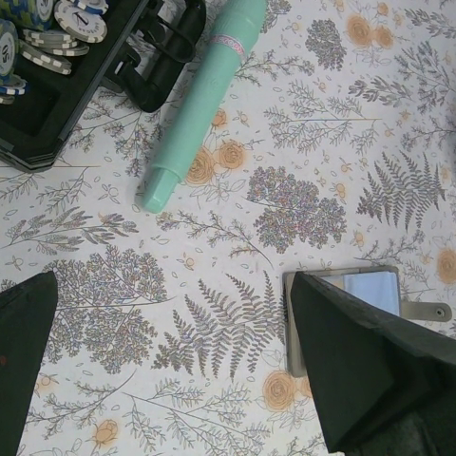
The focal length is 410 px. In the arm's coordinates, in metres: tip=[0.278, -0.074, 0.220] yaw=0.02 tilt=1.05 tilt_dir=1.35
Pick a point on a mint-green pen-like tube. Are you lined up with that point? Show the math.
Mint-green pen-like tube: pixel (240, 19)
Spot straight below the gripper: (82, 284)
Gap right in the picture ≈ 0.129 m
Gap up in the picture ≈ 0.246 m
Picture right, in the arm's axes = (cos(yaw), sin(yaw)) = (cos(0.02), sin(0.02)) = (1.000, 0.020)
Picture up, in the arm's axes = (-sin(yaw), cos(yaw)) = (-0.020, 1.000)
Move = gap right × picture right + gap up × picture up = 0.129 × (1.000, 0.020) + 0.246 × (-0.020, 1.000) = (0.124, 0.249) m
Goal = tip + move = (0.278, -0.074) + (0.124, 0.249) = (0.402, 0.175) m
Distance to move = √(0.124² + 0.249²) = 0.278 m
Lined up (within 0.02 m)? 0.278 ≥ 0.02, so no
